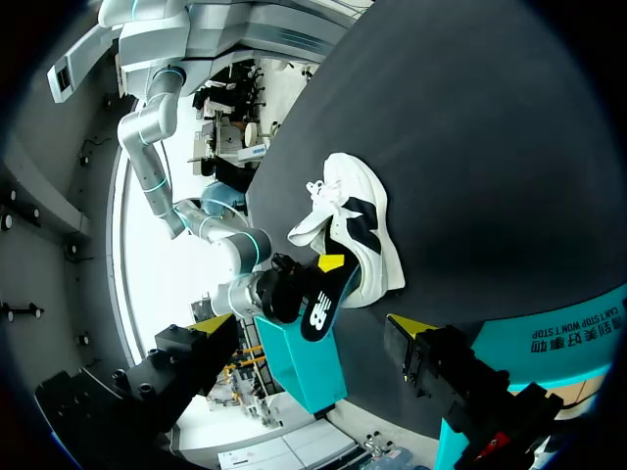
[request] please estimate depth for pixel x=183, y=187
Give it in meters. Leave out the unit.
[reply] 2.981
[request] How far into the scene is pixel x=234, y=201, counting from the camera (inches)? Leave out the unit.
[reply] 91.7
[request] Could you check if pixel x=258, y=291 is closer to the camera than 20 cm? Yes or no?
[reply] No.
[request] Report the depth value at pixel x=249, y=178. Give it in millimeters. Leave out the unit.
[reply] 2273
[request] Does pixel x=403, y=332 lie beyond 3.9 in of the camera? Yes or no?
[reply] No.
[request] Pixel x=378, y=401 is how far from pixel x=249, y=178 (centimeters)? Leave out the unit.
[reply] 237.5
